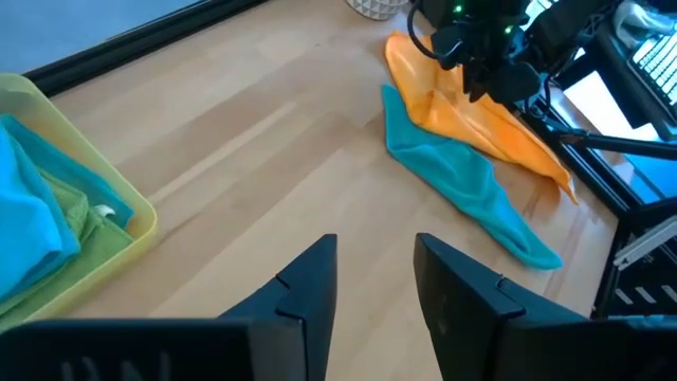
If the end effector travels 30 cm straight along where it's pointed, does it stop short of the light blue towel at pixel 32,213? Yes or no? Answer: no
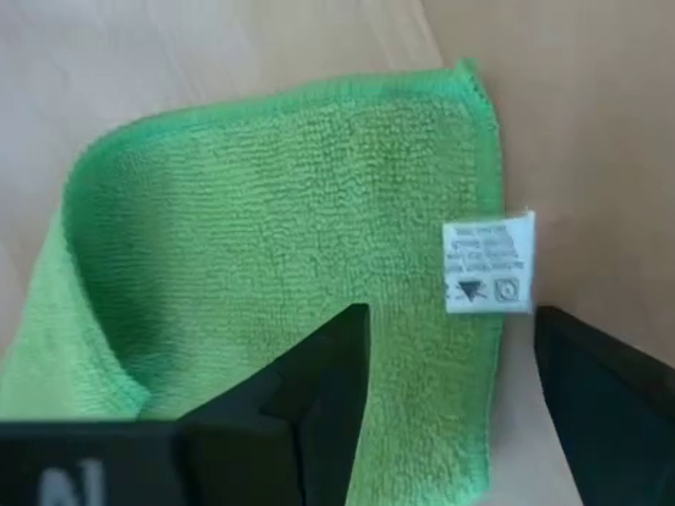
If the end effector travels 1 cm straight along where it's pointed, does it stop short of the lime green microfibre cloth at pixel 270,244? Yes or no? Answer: yes
